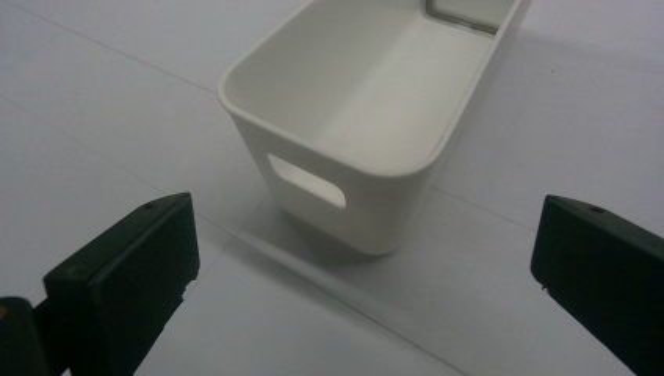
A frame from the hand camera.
Q1. How far does the bin at (368,149) lie from the point of view of this shot? [m] Tell me briefly.
A1. The bin at (368,149) appears at a camera distance of 0.241 meters.

Q2. Depth to the spot at pixel (232,310), please. [m] Tell me briefly.
A2. The distance between the lens and the spot at pixel (232,310) is 0.190 meters.

Q3. What distance is the spot at pixel (409,285) from the camera at? [m] Tell me briefly.
A3. From the viewpoint of this photo, the spot at pixel (409,285) is 0.191 meters away.

Q4. From where this photo was taken, how far away is the spot at pixel (46,265)? [m] Tell me briefly.
A4. The spot at pixel (46,265) appears at a camera distance of 0.211 meters.

Q5. What's the distance from my viewpoint to the spot at pixel (553,310)? [m] Tell me briefly.
A5. The distance from the camera to the spot at pixel (553,310) is 0.180 meters.

Q6. Need to know if the spot at pixel (138,284) is further from the camera than the spot at pixel (196,342). (Y/N)
A6. N

Q7. What's the camera depth reading for the spot at pixel (18,47)? [m] Tell me briefly.
A7. Seen from the camera, the spot at pixel (18,47) lies at a depth of 0.337 meters.

Q8. Please estimate how far the spot at pixel (553,310) lies from the bin at (368,149). [m] Tell me briefly.
A8. From the spot at pixel (553,310) to the bin at (368,149) it is 0.144 meters.

